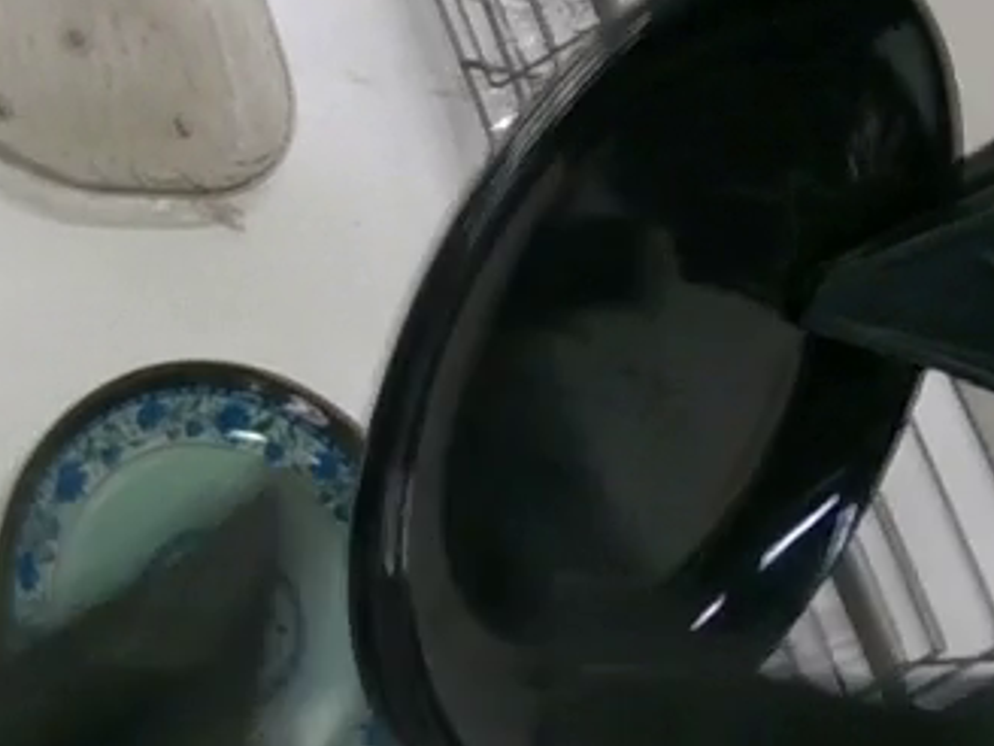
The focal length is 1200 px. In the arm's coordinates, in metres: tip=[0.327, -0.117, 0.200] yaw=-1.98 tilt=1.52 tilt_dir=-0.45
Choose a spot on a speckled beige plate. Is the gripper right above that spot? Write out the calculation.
Speckled beige plate: at (77, 10)
Going straight down, the gripper lands at: (385, 516)
Error right in the picture ≈ -0.014 m
Error up in the picture ≈ 0.259 m
Picture right, in the arm's axes = (cos(yaw), sin(yaw)) = (cos(-1.98), sin(-1.98)) = (-0.398, -0.917)
Picture up, in the arm's axes = (-sin(yaw), cos(yaw)) = (0.917, -0.398)
Move = error right × picture right + error up × picture up = -0.014 × (-0.398, -0.917) + 0.259 × (0.917, -0.398) = (0.243, -0.090) m
Target = tip + move = (0.327, -0.117) + (0.243, -0.090) = (0.570, -0.207) m
Length of the move = √(0.243² + (-0.090)²) = 0.259 m
Lined up (within 0.02 m)? 0.259 ≥ 0.02, so no
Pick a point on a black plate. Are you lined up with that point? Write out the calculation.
Black plate: at (622, 471)
Going straight down, the gripper lands at: (385, 516)
Error right in the picture ≈ 0.062 m
Error up in the picture ≈ 0.038 m
Picture right, in the arm's axes = (cos(yaw), sin(yaw)) = (cos(-1.98), sin(-1.98)) = (-0.398, -0.917)
Picture up, in the arm's axes = (-sin(yaw), cos(yaw)) = (0.917, -0.398)
Move = error right × picture right + error up × picture up = 0.062 × (-0.398, -0.917) + 0.038 × (0.917, -0.398) = (0.010, -0.072) m
Target = tip + move = (0.327, -0.117) + (0.010, -0.072) = (0.337, -0.189) m
Length of the move = √(0.010² + (-0.072)²) = 0.073 m
Lined up (within 0.02 m)? 0.073 ≥ 0.02, so no
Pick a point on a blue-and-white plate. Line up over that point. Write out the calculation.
Blue-and-white plate: at (165, 447)
Going straight down, the gripper lands at: (385, 516)
Error right in the picture ≈ 0.047 m, after correcting for the viewing angle (in raw pixels, the point is left of the landing spot)
Error up in the picture ≈ 0.111 m
Picture right, in the arm's axes = (cos(yaw), sin(yaw)) = (cos(-1.98), sin(-1.98)) = (-0.398, -0.917)
Picture up, in the arm's axes = (-sin(yaw), cos(yaw)) = (0.917, -0.398)
Move = error right × picture right + error up × picture up = 0.047 × (-0.398, -0.917) + 0.111 × (0.917, -0.398) = (0.083, -0.087) m
Target = tip + move = (0.327, -0.117) + (0.083, -0.087) = (0.410, -0.204) m
Length of the move = √(0.083² + (-0.087)²) = 0.120 m
Lined up to begin with (within 0.02 m)? 0.120 ≥ 0.02, so no
